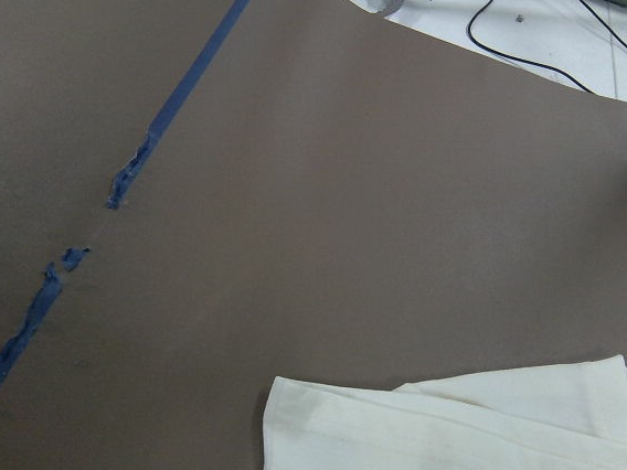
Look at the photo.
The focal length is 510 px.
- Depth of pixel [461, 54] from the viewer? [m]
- Roughly 0.428 m
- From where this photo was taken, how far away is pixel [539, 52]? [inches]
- Roughly 25.1 in
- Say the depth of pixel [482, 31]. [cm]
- Roughly 64.0 cm
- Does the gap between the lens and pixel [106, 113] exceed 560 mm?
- No
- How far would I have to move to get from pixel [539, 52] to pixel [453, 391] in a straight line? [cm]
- Roughly 52.8 cm
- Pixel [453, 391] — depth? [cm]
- Roughly 26.6 cm
